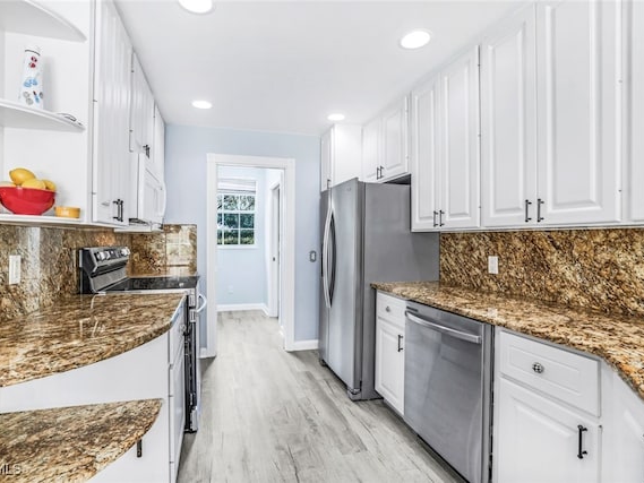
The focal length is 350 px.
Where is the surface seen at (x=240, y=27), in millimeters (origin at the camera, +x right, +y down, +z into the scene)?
(-446, -1165, 1910)

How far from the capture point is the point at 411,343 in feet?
7.21

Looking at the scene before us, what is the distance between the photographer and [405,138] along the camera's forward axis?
2758mm

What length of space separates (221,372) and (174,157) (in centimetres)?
214

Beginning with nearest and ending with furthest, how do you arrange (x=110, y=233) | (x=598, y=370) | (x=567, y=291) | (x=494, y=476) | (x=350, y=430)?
(x=598, y=370) < (x=494, y=476) < (x=567, y=291) < (x=350, y=430) < (x=110, y=233)

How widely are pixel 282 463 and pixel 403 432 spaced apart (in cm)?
81

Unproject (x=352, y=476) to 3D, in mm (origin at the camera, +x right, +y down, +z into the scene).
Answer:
(156, 1228, 1855)

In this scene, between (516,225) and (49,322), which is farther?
(516,225)

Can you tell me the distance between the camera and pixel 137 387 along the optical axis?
1.37 meters

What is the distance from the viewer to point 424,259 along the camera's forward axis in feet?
9.40

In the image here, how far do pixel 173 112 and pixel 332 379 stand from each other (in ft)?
9.13

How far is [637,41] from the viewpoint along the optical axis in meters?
1.33

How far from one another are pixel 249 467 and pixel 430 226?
185cm

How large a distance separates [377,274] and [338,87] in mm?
1445

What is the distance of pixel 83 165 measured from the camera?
137cm

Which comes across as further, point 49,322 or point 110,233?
point 110,233

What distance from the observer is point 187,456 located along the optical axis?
77.7 inches

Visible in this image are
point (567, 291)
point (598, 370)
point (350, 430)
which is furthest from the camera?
point (350, 430)

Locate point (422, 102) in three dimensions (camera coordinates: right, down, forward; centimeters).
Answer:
(71, -99, 256)

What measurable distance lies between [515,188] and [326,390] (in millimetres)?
2041

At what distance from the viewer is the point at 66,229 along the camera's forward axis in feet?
6.05

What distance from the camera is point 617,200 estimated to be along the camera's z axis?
141 centimetres

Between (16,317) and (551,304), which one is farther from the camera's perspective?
(551,304)
